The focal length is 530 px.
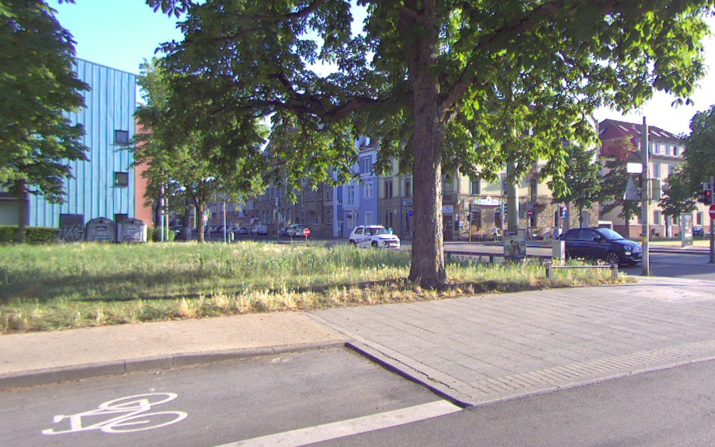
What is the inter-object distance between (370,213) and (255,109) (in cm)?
5642

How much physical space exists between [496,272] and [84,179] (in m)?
40.0

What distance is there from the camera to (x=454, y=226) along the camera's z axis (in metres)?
57.2

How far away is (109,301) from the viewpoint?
7.93 meters

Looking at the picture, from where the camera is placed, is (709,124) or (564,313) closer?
(564,313)

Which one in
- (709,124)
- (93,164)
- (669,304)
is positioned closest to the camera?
(669,304)

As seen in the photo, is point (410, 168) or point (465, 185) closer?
point (410, 168)

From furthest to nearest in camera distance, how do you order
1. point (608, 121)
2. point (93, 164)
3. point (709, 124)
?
1. point (608, 121)
2. point (709, 124)
3. point (93, 164)

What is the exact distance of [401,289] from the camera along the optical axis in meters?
9.17

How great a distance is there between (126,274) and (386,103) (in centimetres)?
625

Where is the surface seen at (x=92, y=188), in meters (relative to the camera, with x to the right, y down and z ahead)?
(-20.57, -2.69, 42.82)

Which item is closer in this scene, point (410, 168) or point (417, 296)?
point (417, 296)

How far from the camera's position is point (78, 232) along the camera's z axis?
30.3 m

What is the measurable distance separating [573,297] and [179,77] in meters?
8.68

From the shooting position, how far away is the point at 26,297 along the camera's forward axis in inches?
318

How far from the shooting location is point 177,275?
11.1 m

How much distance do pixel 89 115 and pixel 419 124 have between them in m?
40.1

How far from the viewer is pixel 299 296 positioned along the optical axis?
27.9 ft

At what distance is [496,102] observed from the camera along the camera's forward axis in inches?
523

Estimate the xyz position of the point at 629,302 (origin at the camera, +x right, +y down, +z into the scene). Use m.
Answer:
(4.63, 1.29, 8.62)

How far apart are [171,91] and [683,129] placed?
6509 centimetres

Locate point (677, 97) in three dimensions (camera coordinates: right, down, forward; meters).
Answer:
(6.50, -2.46, 10.14)

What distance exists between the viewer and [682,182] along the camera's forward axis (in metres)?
60.6
